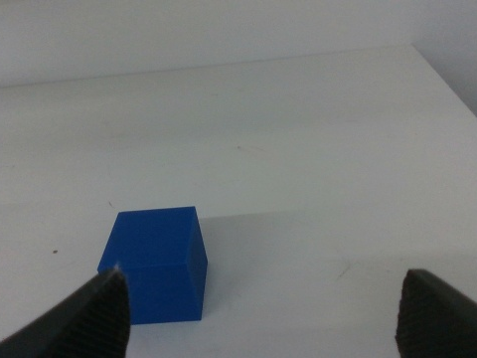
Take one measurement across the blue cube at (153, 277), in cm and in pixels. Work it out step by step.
Physical size ≈ 6.9 cm
Endpoints: (149, 210), (156, 322)
Size in the image = √((156 − 149)² + (322 − 210)²) = 112 px
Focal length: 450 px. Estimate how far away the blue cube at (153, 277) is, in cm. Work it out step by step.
Distance = focal length × physical size / size in the image = 450 × 6.9 / 112 = 27.7 cm
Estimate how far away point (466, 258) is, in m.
0.29
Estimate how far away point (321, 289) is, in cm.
28.3
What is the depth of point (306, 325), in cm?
26.3
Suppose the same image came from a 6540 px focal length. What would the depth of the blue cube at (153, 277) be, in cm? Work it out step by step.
Distance = focal length × physical size / size in the image = 6540 × 6.9 / 112 = 402.9 cm
